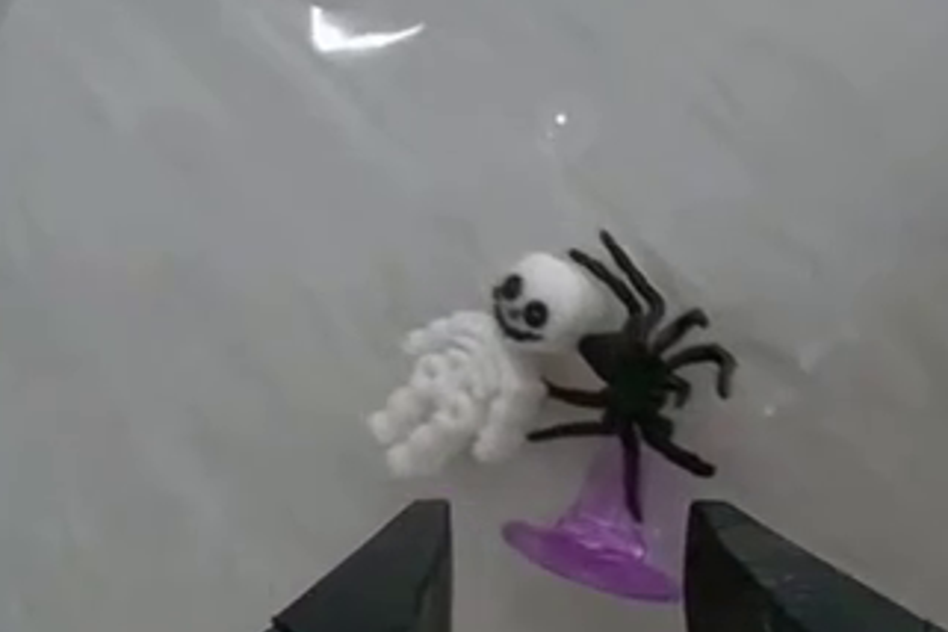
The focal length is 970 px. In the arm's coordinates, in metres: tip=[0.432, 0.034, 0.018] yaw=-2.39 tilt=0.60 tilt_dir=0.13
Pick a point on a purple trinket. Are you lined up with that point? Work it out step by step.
Purple trinket: at (600, 530)
Where the gripper would land, going straight down: (633, 545)
Error right in the picture ≈ -0.004 m
Error up in the picture ≈ 0.001 m
Picture right, in the arm's axes = (cos(yaw), sin(yaw)) = (cos(-2.39), sin(-2.39)) = (-0.731, -0.683)
Picture up, in the arm's axes = (-sin(yaw), cos(yaw)) = (0.683, -0.731)
Move = error right * picture right + error up * picture up = -0.004 * (-0.731, -0.683) + 0.001 * (0.683, -0.731) = (0.004, 0.002) m
Target = tip + move = (0.432, 0.034) + (0.004, 0.002) = (0.436, 0.036) m
Length of the move = sqrt(0.004^2 + 0.002^2) = 0.004 m
Lined up (within 0.02 m)? 0.004 < 0.02, so yes
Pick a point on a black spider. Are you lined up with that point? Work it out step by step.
Black spider: at (630, 376)
Where the gripper would land, going straight down: (633, 545)
Error right in the picture ≈ 0.001 m
Error up in the picture ≈ 0.021 m
Picture right, in the arm's axes = (cos(yaw), sin(yaw)) = (cos(-2.39), sin(-2.39)) = (-0.731, -0.683)
Picture up, in the arm's axes = (-sin(yaw), cos(yaw)) = (0.683, -0.731)
Move = error right * picture right + error up * picture up = 0.001 * (-0.731, -0.683) + 0.021 * (0.683, -0.731) = (0.014, -0.016) m
Target = tip + move = (0.432, 0.034) + (0.014, -0.016) = (0.446, 0.018) m
Length of the move = sqrt(0.014^2 + (-0.016)^2) = 0.021 m
Lined up (within 0.02 m)? 0.021 >= 0.02, so no
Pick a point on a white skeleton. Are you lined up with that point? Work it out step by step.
White skeleton: at (482, 373)
Where the gripper would land, going straight down: (633, 545)
Error right in the picture ≈ -0.017 m
Error up in the picture ≈ 0.021 m
Picture right, in the arm's axes = (cos(yaw), sin(yaw)) = (cos(-2.39), sin(-2.39)) = (-0.731, -0.683)
Picture up, in the arm's axes = (-sin(yaw), cos(yaw)) = (0.683, -0.731)
Move = error right * picture right + error up * picture up = -0.017 * (-0.731, -0.683) + 0.021 * (0.683, -0.731) = (0.027, -0.004) m
Target = tip + move = (0.432, 0.034) + (0.027, -0.004) = (0.459, 0.030) m
Length of the move = sqrt(0.027^2 + (-0.004)^2) = 0.027 m
Lined up (within 0.02 m)? 0.027 >= 0.02, so no
